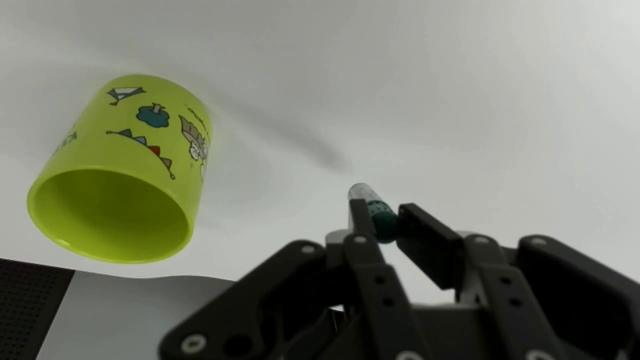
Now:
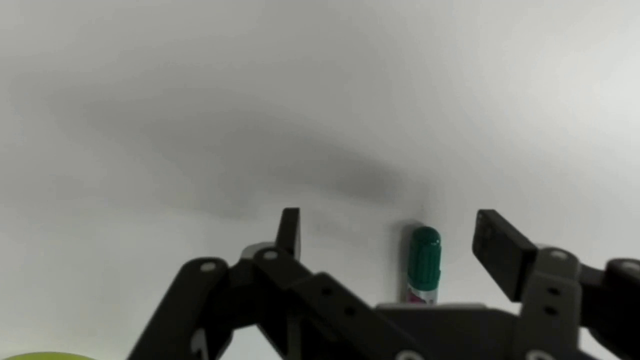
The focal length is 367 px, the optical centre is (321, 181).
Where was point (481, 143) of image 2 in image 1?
out of view
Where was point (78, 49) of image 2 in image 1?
out of view
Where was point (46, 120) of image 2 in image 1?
out of view
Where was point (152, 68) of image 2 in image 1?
out of view
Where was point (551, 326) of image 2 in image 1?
on the gripper
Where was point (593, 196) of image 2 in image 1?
out of view
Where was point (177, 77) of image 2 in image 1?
out of view
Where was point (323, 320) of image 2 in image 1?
on the gripper
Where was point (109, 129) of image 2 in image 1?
out of view
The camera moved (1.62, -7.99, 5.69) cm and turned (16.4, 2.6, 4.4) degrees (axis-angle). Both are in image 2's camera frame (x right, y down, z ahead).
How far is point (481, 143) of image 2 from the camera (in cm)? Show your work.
Match in image 1: out of view, so can't triangulate
Estimated depth ≈ 17.9 cm
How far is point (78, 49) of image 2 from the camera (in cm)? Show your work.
Match in image 1: out of view, so can't triangulate
Estimated depth ≈ 13.1 cm
